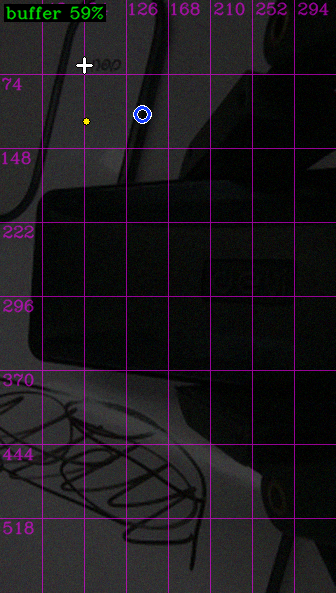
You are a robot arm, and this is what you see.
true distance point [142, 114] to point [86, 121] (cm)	2
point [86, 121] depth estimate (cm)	14
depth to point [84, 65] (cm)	15
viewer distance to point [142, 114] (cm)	13
